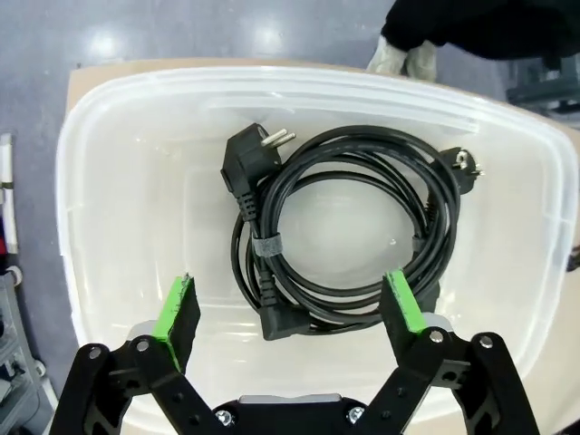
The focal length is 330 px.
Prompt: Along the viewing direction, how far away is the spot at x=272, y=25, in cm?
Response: 101.7

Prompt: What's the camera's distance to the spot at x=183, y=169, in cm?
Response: 23.8

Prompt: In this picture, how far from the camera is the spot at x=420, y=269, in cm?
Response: 24.6

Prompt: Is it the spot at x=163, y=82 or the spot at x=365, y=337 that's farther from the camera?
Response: spot at x=365, y=337

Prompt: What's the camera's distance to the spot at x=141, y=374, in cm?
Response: 8.6

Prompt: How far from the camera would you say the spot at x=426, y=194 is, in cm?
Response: 25.7

